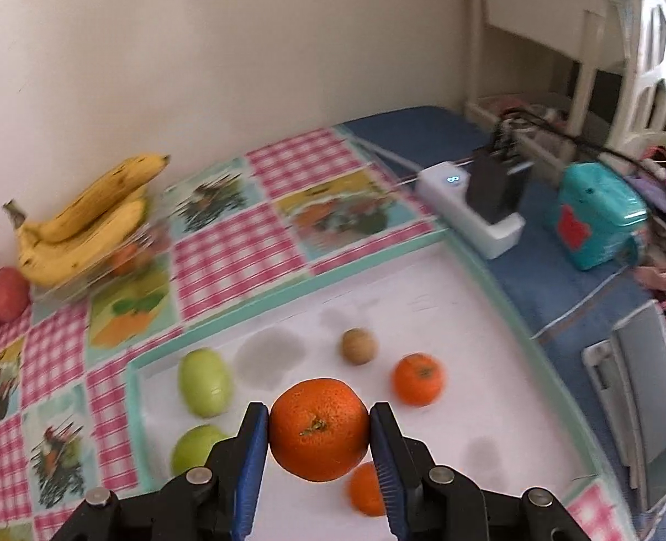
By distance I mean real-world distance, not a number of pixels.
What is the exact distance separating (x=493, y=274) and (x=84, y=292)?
43.2cm

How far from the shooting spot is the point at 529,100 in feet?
1.535

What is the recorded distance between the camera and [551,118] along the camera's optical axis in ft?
1.341

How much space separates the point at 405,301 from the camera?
0.269 metres

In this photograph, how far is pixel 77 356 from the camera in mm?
269

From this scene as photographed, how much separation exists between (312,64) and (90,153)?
1.040ft

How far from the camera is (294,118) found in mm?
450

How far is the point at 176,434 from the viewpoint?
0.218 meters

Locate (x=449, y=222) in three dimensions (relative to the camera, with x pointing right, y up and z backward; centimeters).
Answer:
(11.6, 5.1, -32.4)

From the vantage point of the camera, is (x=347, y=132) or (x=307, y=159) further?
(x=347, y=132)

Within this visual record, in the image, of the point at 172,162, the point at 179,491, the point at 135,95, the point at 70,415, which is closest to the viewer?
the point at 179,491

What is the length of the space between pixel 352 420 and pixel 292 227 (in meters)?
0.253

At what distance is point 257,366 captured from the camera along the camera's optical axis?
0.248 m

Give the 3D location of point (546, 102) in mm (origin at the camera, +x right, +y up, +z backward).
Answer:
(399, 333, -490)

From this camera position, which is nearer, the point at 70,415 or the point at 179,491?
the point at 179,491

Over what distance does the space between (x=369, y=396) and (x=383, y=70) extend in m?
0.451

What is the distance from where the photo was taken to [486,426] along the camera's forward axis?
0.662 feet

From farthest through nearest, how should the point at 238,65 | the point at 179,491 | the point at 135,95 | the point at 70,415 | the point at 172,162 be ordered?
1. the point at 172,162
2. the point at 238,65
3. the point at 135,95
4. the point at 70,415
5. the point at 179,491

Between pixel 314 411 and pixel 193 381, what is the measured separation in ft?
0.458

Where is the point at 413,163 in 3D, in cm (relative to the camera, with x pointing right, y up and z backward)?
(9.4, 12.8, -38.0)

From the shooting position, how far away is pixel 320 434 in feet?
0.332

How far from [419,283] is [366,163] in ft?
0.628

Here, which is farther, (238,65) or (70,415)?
(238,65)
